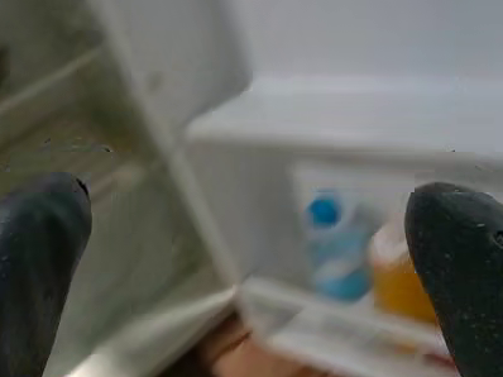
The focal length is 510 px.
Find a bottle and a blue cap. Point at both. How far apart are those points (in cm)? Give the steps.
Bottle: pixel (336, 234), depth ≈ 49.2 cm
Blue cap: pixel (322, 210), depth ≈ 48.5 cm
Gap across the image ≈ 2.8 cm
Depth gap = 49.2 - 48.5 = 0.7 cm
Distance = √(gap across the image² + depth gap²) = √(2.8² + 0.7²) = 2.9 cm
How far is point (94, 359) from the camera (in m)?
0.773
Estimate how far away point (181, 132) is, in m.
0.480
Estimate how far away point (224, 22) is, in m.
0.429
